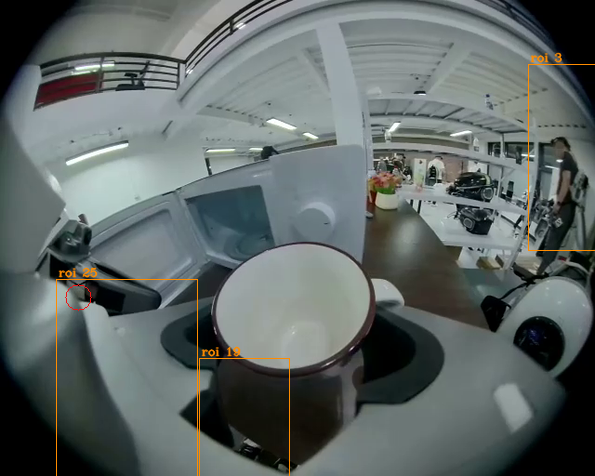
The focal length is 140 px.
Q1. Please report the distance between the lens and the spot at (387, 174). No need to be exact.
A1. 570 mm

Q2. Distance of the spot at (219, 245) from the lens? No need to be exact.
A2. 405 mm

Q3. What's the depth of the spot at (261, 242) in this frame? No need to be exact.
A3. 398 mm

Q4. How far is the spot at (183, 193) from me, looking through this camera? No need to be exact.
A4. 296 mm

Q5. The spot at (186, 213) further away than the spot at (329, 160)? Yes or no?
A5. Yes

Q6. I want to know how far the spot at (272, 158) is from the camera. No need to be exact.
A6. 136 mm

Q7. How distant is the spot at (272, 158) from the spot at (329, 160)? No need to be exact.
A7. 60 mm

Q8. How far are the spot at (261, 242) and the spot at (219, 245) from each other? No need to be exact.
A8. 138 mm

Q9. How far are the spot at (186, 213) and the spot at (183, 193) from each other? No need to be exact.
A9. 54 mm

